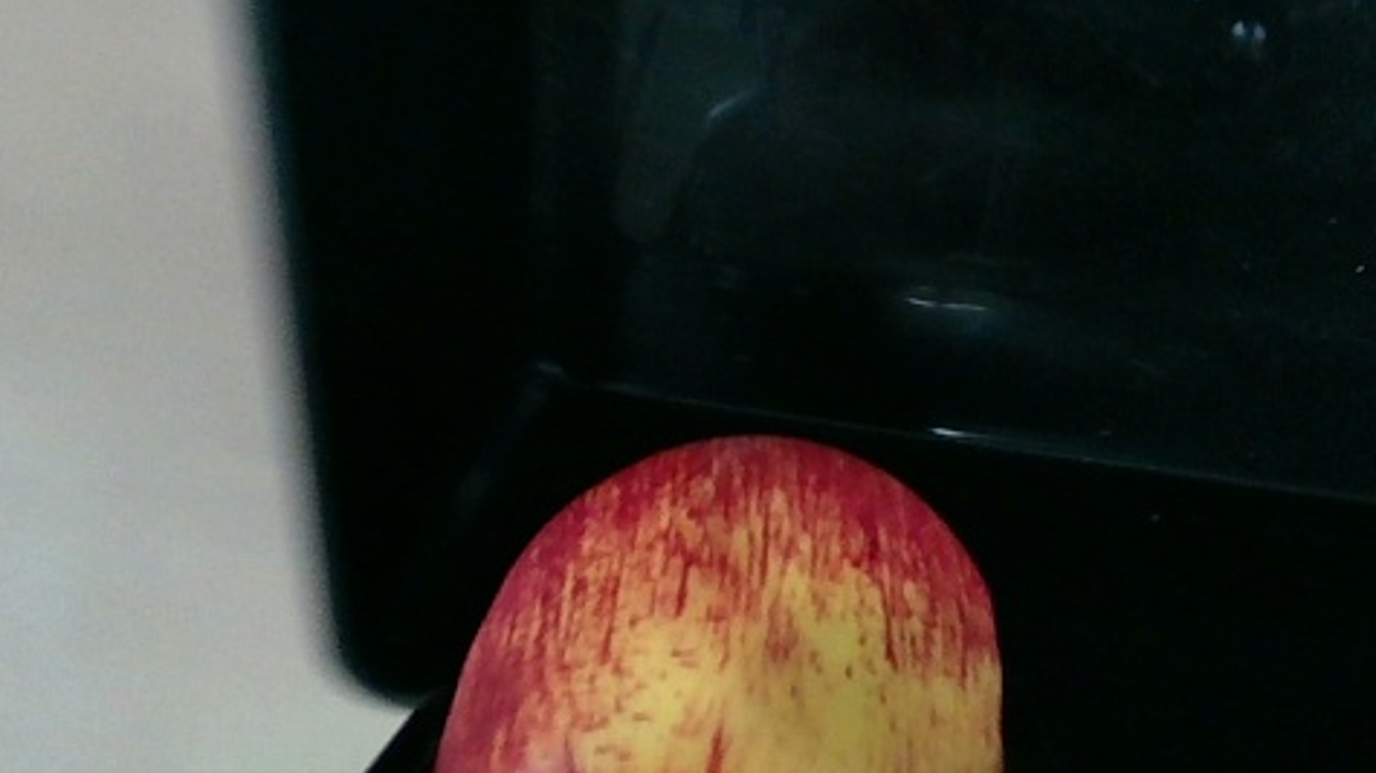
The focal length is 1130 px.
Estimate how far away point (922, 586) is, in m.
0.137
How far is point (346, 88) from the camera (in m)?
0.187
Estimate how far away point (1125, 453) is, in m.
0.288
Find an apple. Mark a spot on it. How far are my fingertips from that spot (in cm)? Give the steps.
Where the fingertips would meet: at (732, 729), depth ≈ 16.4 cm
Apple: at (719, 757), depth ≈ 11.3 cm
Forward = object depth − fingertip depth = 11.3 − 16.4 = -5.1 cm
Right of the fingertips ≈ 0.2 cm
Down from the fingertips ≈ -1.7 cm
Straight-line distance = √(forward² + right² + down²) = √((-5.1)² + 0.2² + (-1.7)²) = 5.4 cm
